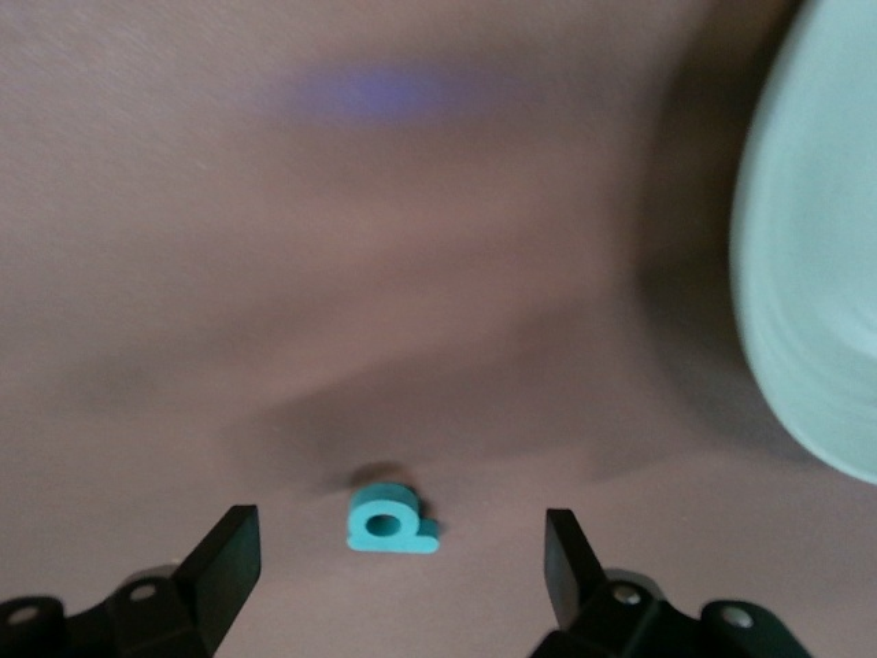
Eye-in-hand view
Q: What lateral and vertical jog brings the TCP onto the line toward the green plate at pixel <805, 206>, in mm?
A: Right 107 millimeters, then up 95 millimeters
